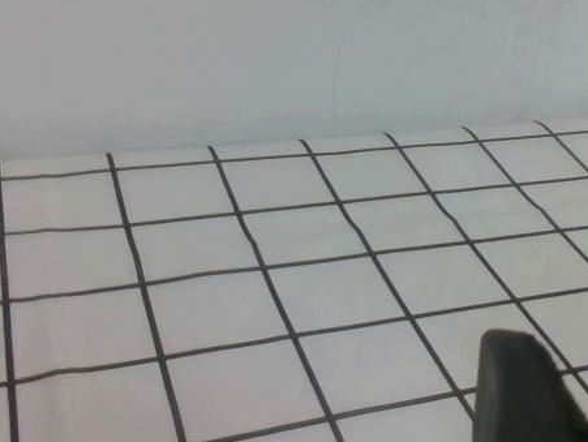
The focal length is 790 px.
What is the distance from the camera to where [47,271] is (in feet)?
1.062

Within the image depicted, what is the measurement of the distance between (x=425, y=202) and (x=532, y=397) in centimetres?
30.6

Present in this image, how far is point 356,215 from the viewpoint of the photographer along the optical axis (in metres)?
0.376

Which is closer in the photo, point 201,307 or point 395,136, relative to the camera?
point 201,307

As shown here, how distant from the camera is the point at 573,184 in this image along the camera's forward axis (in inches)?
16.39

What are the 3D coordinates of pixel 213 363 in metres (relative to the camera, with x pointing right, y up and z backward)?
(-0.029, -0.052, -0.288)

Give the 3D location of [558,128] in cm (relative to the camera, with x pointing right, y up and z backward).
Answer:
(15.8, 5.5, -46.7)

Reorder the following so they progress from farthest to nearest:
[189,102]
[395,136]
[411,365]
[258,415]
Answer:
[395,136]
[189,102]
[411,365]
[258,415]

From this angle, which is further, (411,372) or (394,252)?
(394,252)

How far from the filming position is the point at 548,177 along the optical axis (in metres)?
0.421

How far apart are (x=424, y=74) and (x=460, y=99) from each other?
0.101ft

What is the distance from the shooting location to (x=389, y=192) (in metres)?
0.396

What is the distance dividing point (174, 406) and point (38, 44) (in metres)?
0.184

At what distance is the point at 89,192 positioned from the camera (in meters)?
0.374

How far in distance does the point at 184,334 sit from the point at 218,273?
0.040m

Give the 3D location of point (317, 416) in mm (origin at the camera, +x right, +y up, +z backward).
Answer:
(8, -67, -272)

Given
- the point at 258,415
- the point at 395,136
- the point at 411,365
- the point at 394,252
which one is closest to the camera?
the point at 258,415

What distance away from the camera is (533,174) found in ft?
1.384

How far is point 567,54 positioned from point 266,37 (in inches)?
7.07

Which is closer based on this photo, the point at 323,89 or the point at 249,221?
the point at 249,221

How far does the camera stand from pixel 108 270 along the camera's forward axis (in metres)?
0.328

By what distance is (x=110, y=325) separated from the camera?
301 mm

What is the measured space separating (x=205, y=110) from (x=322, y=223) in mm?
91
